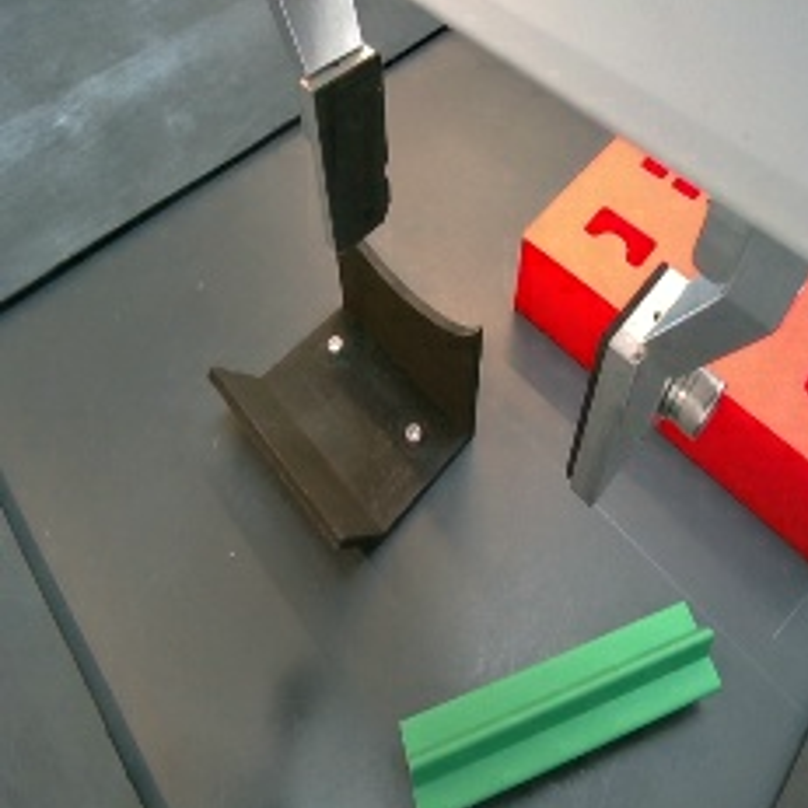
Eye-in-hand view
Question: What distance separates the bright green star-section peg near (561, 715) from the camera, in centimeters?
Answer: 24.6

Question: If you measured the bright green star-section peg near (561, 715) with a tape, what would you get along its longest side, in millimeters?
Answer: 149

